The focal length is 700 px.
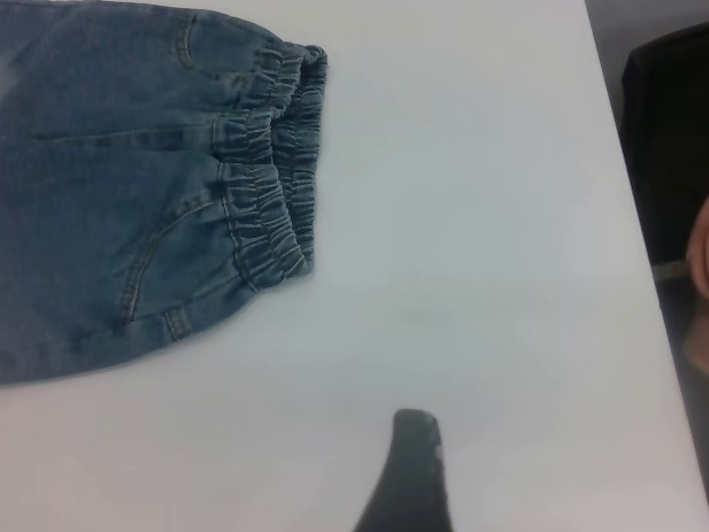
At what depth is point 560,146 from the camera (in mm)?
562

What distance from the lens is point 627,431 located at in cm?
43.7

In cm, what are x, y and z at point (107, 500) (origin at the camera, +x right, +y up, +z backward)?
(-14.8, -14.0, -42.0)

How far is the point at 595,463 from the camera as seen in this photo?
0.43 meters

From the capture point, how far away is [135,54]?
1.997ft

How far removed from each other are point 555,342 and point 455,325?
2.63 inches

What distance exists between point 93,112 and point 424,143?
26.9cm

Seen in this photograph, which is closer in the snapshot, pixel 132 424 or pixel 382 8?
pixel 132 424

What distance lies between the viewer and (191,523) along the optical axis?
412 mm

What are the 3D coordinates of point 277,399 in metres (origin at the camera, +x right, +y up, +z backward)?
(-0.050, -0.086, -0.452)

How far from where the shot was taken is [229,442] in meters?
0.44

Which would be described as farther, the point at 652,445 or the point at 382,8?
the point at 382,8

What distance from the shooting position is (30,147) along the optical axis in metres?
0.55

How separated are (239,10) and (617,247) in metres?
0.40

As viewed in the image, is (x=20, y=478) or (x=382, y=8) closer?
(x=20, y=478)

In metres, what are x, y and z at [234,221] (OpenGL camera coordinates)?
(-0.088, 0.033, -0.514)

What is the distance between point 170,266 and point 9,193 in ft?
0.47

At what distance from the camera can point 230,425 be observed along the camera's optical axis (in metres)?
0.44

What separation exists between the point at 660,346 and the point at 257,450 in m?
0.27

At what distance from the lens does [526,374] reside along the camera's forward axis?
45.8cm

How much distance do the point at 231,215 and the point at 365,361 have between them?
0.493 feet
